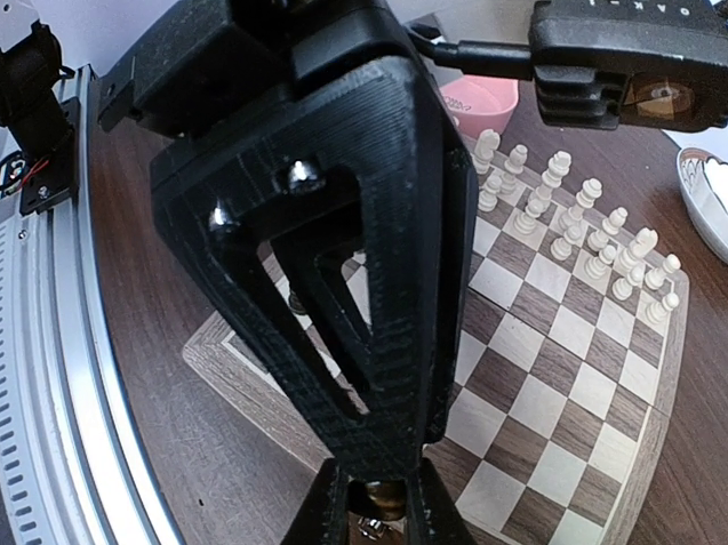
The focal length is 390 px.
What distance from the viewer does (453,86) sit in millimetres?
397

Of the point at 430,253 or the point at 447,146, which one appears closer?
the point at 430,253

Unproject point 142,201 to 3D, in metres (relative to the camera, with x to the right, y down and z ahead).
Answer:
(-0.191, -0.061, 0.294)

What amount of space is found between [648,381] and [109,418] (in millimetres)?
359

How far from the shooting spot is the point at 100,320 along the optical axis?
9.22 inches

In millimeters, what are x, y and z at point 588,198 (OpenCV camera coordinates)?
(160, -53, 242)

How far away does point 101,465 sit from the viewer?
18.3cm

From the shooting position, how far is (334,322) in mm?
110

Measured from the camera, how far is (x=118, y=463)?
0.186m

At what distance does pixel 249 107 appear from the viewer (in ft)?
0.224

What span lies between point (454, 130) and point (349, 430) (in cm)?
7.5

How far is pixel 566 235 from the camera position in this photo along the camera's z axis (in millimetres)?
249

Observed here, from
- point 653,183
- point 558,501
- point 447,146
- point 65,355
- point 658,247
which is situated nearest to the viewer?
point 447,146

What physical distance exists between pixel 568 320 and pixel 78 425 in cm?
33.2

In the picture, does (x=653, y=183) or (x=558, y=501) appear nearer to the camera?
(x=558, y=501)

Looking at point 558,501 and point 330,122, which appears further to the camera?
point 558,501

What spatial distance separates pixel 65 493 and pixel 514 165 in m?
0.385

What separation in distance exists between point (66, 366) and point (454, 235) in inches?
10.65

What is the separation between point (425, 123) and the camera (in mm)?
61

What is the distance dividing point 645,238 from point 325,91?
0.275 meters

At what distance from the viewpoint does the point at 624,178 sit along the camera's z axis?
0.356m

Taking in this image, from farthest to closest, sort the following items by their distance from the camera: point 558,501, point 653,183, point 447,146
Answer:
point 653,183 → point 558,501 → point 447,146

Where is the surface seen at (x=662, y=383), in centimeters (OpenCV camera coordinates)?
(20.8, 7.8, 20.8)
